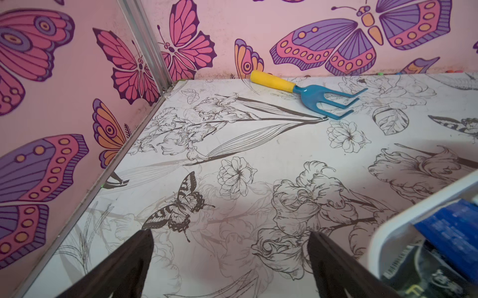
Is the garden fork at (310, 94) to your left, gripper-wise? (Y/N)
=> N
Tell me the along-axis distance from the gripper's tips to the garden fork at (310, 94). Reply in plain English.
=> Only counting the approach direction, the garden fork at (310, 94) is forward of the fingertip plane by 25.3 cm.
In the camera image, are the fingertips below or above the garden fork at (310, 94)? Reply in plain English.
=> The fingertips appear below the garden fork at (310, 94) in the camera image.
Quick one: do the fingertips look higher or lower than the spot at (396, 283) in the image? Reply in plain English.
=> In the image, the fingertips appear higher than the spot at (396, 283).
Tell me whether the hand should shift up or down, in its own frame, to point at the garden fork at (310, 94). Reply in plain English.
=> For pointing at the garden fork at (310, 94), the required vertical shift in the gripper's own frame is up.
